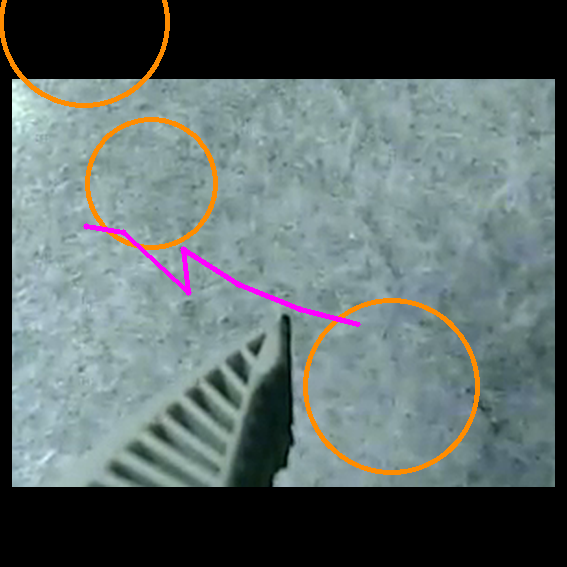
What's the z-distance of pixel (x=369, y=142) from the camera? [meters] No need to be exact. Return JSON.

{"estimate_m": 0.21}

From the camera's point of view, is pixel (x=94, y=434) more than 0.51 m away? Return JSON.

{"estimate": false}

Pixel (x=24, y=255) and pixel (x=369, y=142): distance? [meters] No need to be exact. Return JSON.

{"estimate_m": 0.09}

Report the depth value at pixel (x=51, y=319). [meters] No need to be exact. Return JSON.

{"estimate_m": 0.21}

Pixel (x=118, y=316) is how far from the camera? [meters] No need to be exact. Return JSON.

{"estimate_m": 0.21}

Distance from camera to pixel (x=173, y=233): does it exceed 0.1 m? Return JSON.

{"estimate": true}

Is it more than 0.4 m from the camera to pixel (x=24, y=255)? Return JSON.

{"estimate": false}

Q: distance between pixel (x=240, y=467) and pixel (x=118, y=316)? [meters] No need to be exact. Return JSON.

{"estimate_m": 0.11}

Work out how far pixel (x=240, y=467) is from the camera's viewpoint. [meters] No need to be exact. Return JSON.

{"estimate_m": 0.10}

